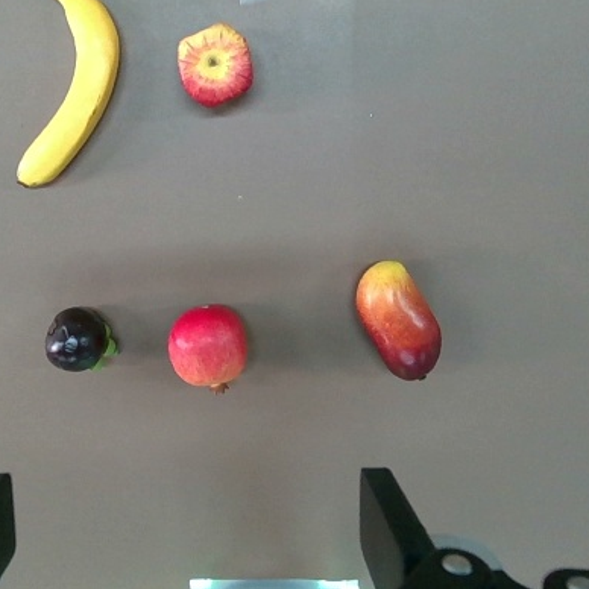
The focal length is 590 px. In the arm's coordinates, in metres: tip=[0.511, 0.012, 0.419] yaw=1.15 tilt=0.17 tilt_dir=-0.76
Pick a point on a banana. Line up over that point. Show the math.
Banana: pixel (79, 111)
Going straight down, the gripper lands at: (242, 216)
Gap right in the picture ≈ -0.143 m
Gap up in the picture ≈ 0.102 m
Picture right, in the arm's axes = (cos(yaw), sin(yaw)) = (cos(1.15), sin(1.15)) = (0.408, 0.913)
Picture up, in the arm's axes = (-sin(yaw), cos(yaw)) = (-0.913, 0.408)
Move = gap right · picture right + gap up · picture up = -0.143 · (0.408, 0.913) + 0.102 · (-0.913, 0.408) = (-0.151, -0.089) m
New position = tip + move = (0.511, 0.012) + (-0.151, -0.089) = (0.360, -0.077) m
Length of the move = √((-0.151)² + (-0.089)²) = 0.175 m
Lined up before moving (within 0.02 m)? 0.175 ≥ 0.02, so no
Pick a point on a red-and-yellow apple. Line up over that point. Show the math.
Red-and-yellow apple: pixel (214, 53)
Going straight down, the gripper lands at: (242, 216)
Gap right in the picture ≈ -0.020 m
Gap up in the picture ≈ 0.148 m
Picture right, in the arm's axes = (cos(yaw), sin(yaw)) = (cos(1.15), sin(1.15)) = (0.408, 0.913)
Picture up, in the arm's axes = (-sin(yaw), cos(yaw)) = (-0.913, 0.408)
Move = gap right · picture right + gap up · picture up = -0.020 · (0.408, 0.913) + 0.148 · (-0.913, 0.408) = (-0.143, 0.042) m
New position = tip + move = (0.511, 0.012) + (-0.143, 0.042) = (0.368, 0.054) m
Length of the move = √((-0.143)² + 0.042²) = 0.149 m
Lined up before moving (within 0.02 m)? 0.149 ≥ 0.02, so no
